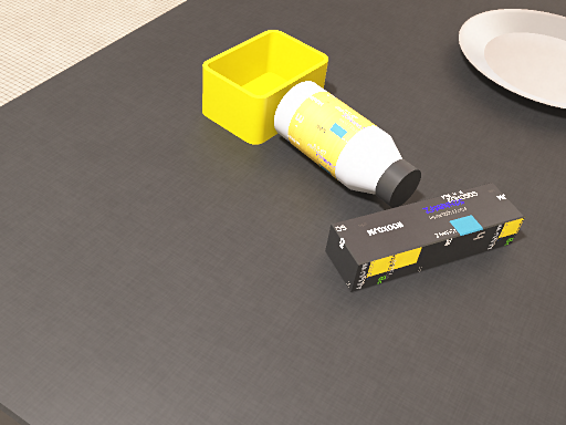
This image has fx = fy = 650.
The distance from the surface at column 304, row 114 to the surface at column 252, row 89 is 3.6 inches.
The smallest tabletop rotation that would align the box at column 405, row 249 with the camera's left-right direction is 24°.
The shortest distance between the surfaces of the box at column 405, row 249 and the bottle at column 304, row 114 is 0.4 inches.
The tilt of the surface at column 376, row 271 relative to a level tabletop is 90°.
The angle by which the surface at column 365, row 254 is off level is 0°.
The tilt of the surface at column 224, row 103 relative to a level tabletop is 90°.
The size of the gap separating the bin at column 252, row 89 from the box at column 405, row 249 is 4.4 inches.
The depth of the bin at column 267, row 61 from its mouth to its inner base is 1.5 inches.
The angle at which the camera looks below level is 44°.
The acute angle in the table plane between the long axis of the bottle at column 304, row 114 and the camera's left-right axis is 49°.
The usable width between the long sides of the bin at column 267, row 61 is 2.1 inches.
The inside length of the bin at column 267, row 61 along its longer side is 3.0 inches.
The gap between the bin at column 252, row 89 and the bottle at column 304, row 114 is 0.2 inches.
